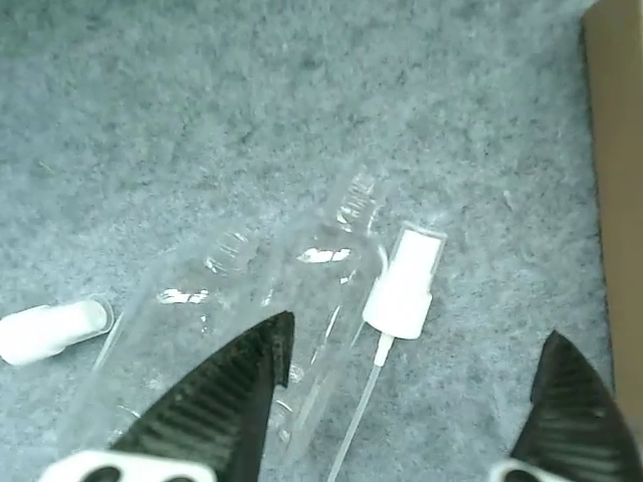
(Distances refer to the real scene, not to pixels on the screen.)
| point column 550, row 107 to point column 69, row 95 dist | 18 cm |
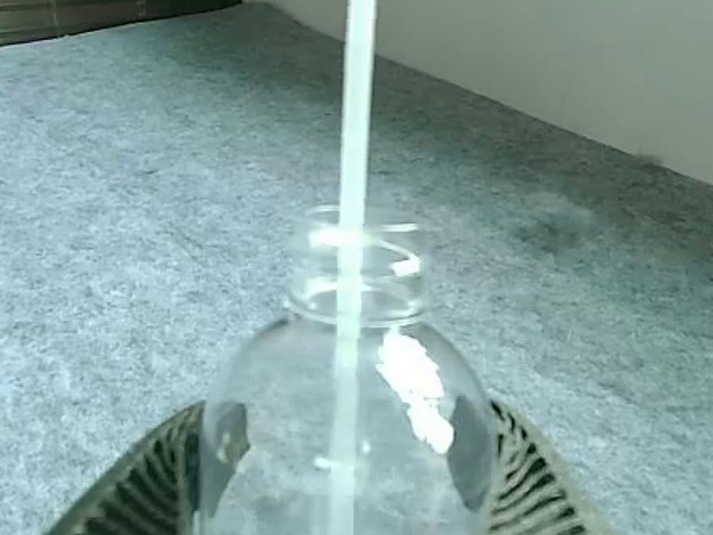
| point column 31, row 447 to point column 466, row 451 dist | 21 cm |
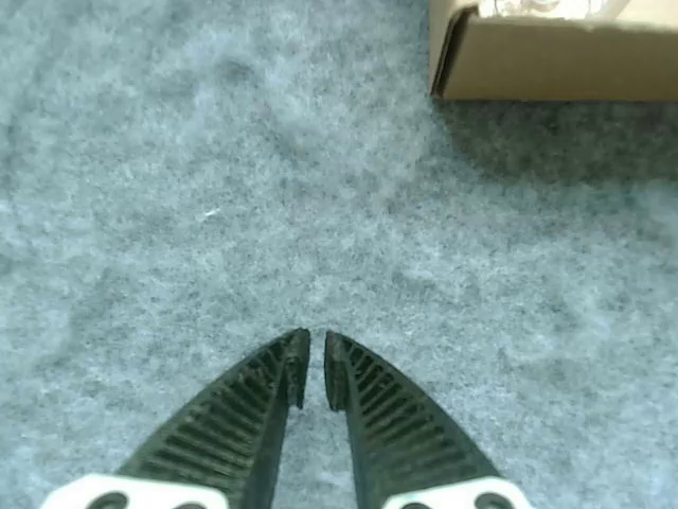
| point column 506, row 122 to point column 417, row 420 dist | 9 cm |
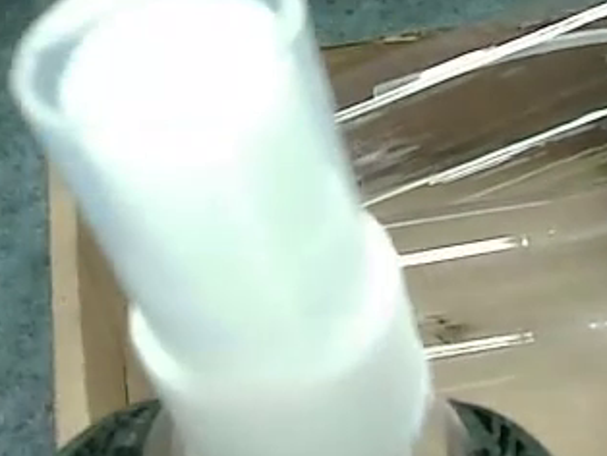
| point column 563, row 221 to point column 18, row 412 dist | 14 cm |
